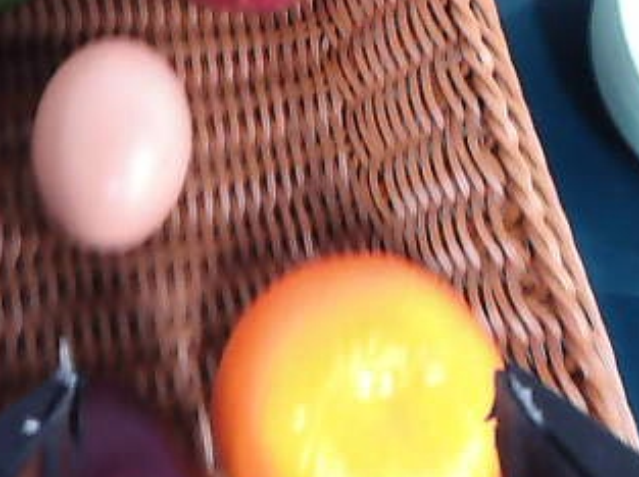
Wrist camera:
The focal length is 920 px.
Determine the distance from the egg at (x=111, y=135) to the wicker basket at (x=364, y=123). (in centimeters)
9.0
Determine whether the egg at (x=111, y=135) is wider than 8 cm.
Nope.
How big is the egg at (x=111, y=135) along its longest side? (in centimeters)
6.1
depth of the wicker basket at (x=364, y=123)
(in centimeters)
30.4
